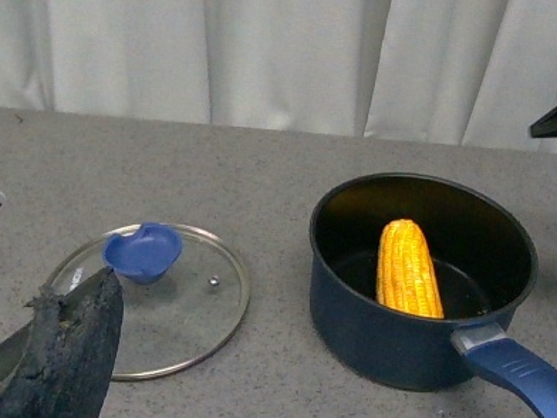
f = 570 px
Prompt: Give me the range from the camera to the spot at (x=289, y=117). In mm, please.
Response: 723 millimeters

Prompt: What depth does the camera see the spot at (x=139, y=169) at (mm)?
Response: 646 millimeters

Prompt: Guess how far the spot at (x=412, y=177) is from the lens. In mm, please.
Response: 486 millimeters

